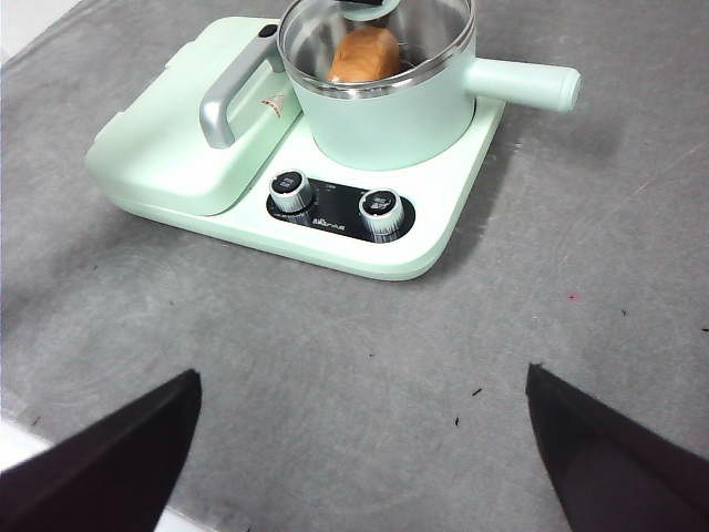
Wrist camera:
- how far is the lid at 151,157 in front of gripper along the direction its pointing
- Approximately 13.8 inches.
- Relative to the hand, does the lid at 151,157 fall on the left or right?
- Left.
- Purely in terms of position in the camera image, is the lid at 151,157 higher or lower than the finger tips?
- Higher.
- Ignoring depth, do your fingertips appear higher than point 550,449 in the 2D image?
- Yes.
